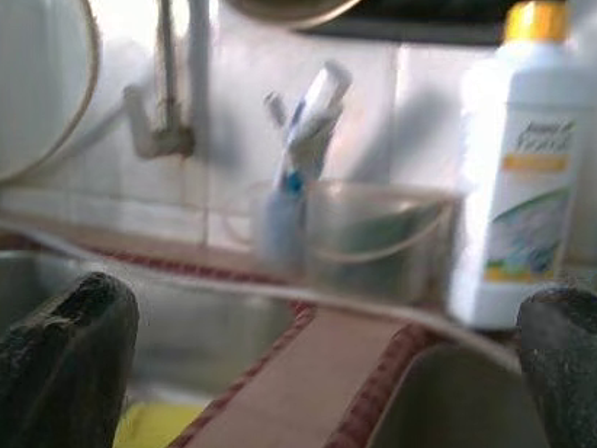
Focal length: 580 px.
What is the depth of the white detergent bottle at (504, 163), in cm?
39.8
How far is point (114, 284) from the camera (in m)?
0.094
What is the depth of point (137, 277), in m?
0.561
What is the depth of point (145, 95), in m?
0.613
